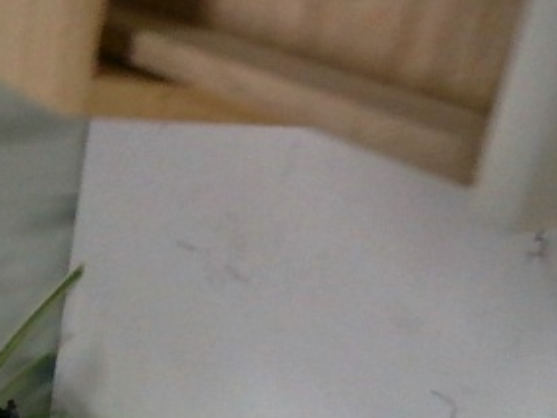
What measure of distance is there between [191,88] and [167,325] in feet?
1.05

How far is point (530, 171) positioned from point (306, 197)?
0.31m

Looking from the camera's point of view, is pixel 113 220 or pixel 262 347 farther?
pixel 113 220

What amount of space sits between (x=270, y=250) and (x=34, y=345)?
259mm

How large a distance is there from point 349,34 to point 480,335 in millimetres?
177

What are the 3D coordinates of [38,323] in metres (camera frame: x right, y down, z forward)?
(-0.187, 0.089, 0.607)

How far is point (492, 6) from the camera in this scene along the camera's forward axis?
20.5 centimetres

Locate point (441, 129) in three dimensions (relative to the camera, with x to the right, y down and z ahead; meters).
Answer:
(0.033, -0.016, 0.163)

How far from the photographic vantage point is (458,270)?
1.193ft

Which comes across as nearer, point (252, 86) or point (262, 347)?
point (252, 86)

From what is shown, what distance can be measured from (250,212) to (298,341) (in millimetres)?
80

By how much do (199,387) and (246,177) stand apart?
14.3 cm

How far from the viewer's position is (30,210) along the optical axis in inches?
22.75

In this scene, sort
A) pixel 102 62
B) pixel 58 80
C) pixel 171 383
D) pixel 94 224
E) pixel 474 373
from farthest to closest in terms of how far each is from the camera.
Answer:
pixel 94 224, pixel 171 383, pixel 474 373, pixel 102 62, pixel 58 80

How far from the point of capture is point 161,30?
0.786ft

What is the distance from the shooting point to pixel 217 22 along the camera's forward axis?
10.78 inches

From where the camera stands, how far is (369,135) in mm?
172

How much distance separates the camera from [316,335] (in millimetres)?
431

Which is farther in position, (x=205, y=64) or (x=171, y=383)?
(x=171, y=383)

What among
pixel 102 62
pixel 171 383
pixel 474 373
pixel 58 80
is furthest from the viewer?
pixel 171 383

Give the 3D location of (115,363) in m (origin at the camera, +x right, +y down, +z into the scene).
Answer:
(-0.119, 0.113, 0.573)

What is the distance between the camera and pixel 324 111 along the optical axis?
181 millimetres

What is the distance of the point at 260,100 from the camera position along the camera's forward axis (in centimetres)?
19.5
